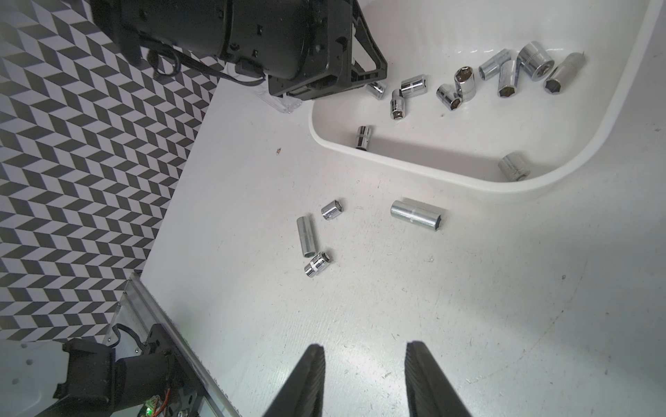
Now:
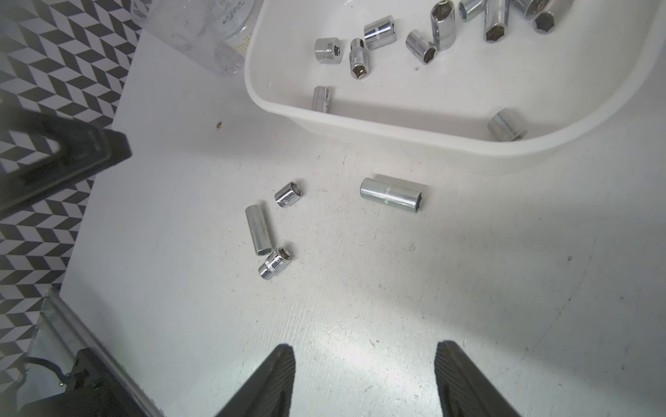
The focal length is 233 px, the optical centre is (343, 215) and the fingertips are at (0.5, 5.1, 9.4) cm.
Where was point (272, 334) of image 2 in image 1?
[310, 323]
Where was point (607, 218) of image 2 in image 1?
[596, 245]
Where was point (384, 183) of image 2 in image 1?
[410, 206]
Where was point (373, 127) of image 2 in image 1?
[402, 164]
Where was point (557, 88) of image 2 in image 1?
[559, 137]
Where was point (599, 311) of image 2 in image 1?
[587, 323]
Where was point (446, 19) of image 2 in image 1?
[467, 80]
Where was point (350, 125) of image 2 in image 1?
[384, 161]
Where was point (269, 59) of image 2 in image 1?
[326, 106]
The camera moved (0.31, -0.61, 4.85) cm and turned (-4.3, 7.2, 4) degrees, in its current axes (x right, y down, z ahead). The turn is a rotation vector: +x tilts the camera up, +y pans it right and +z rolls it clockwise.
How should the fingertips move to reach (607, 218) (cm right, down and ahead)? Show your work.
Match in image 1: (596, 245)
Lens distortion: small
Corrected for the turn = (596, 245) rotated by (4.3, -7.2, -4) degrees = (540, 210)
Shift in x = 540 - 607 = -67 px
Pixels from centre = 540 - 343 = 197 px
Depth = (focal length * move right - pixels from centre * move ahead) / shift = (233 * 0.31 - 197 * 4.85) / (-67) = (72.23 - 955.45) / (-67) = -883.22 / (-67) = 13.2 cm
Right of the camera = (x - centre x) * depth / focal length = (607 - 343) * 13.2 / 233 = 15.0 cm
Down from the camera = (y - centre y) * depth / focal length = (218 - 215) * 13.2 / 233 = 0.2 cm
Offset = (right, down, depth) - fingertips = (15.0, 0.2, 13.2) - (0.5, 5.1, 9.4) = (14.5, -4.9, 3.8) cm
Between the fingers? no
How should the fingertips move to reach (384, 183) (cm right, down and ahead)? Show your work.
Match in image 1: (410, 206)
Lens distortion: small
Corrected for the turn = (410, 206) rotated by (4.3, -7.2, -4) degrees = (378, 185)
Shift in x = 378 - 384 = -6 px, too small to triangulate
Depth by eye: about 18.1 cm
Right of the camera: about 3.1 cm
Down from the camera: about -2.3 cm
Offset = (right, down, depth) - fingertips = (3.1, -2.3, 18.1) - (0.5, 5.1, 9.4) = (2.6, -7.4, 8.7) cm
Between the fingers? no
